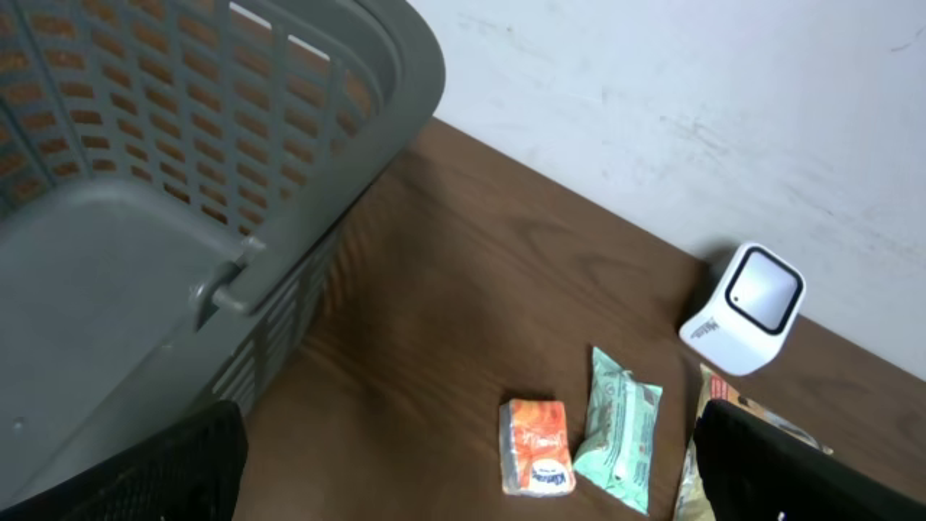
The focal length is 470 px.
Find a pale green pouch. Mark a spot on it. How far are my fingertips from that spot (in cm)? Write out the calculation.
Where the fingertips would meet: pixel (461, 428), depth ≈ 9.5 cm
Pale green pouch: pixel (615, 450), depth ≈ 39.5 cm
Forward = object depth - fingertip depth = 39.5 - 9.5 = 30.0 cm
Right of the fingertips ≈ 12.7 cm
Down from the fingertips ≈ 12.6 cm
Straight-line distance = √(forward² + right² + down²) = √(30.0² + 12.7² + 12.6²) = 34.9 cm
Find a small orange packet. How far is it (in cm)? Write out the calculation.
Location: (538, 476)
Edges: (501, 450), (568, 445)
Size in pixels = √((568 - 501)² + (450 - 445)²) = 67 px
Actual size ≈ 5.6 cm
Depth = focal length × actual size / size in pixels = 470 × 5.6 / 67 = 39.3 cm
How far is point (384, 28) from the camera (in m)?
0.214
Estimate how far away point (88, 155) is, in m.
0.361
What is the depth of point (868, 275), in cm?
54.4
